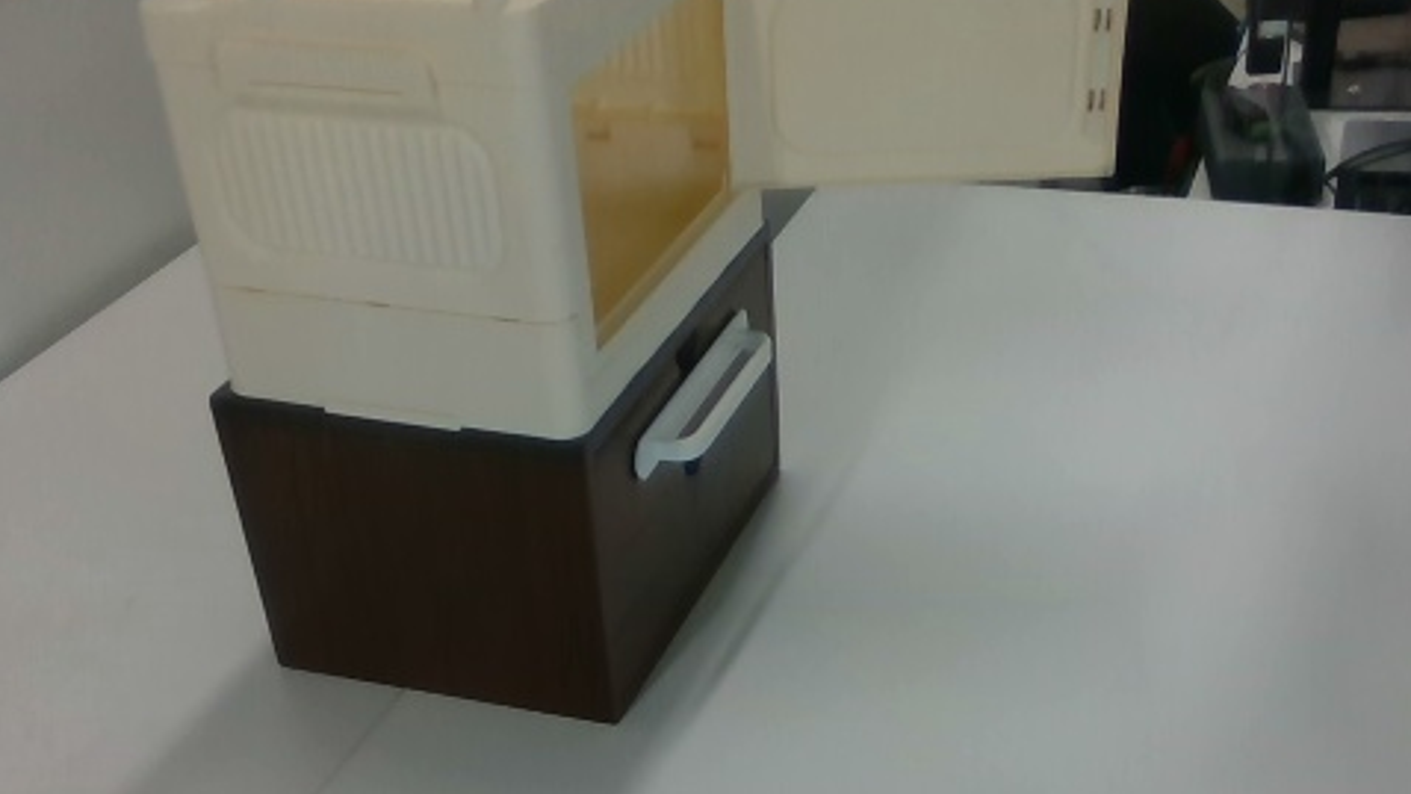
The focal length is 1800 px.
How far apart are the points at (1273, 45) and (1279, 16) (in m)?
0.019
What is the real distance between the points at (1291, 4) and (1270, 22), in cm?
2.4
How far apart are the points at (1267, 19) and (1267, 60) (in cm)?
2.6
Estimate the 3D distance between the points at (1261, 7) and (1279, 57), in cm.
4.7
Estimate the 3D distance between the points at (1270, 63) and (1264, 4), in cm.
5.1
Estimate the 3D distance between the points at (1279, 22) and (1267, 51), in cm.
1.9
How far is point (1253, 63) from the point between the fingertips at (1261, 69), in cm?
1.3
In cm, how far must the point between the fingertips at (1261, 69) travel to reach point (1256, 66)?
1.6
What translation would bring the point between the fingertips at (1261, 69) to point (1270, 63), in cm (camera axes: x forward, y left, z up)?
-1.6, -0.1, -0.2
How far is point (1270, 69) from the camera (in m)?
1.147
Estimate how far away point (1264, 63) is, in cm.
113.8
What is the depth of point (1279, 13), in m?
1.105
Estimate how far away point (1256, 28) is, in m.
1.132
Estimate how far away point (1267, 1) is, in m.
1.092
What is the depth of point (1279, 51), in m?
1.133
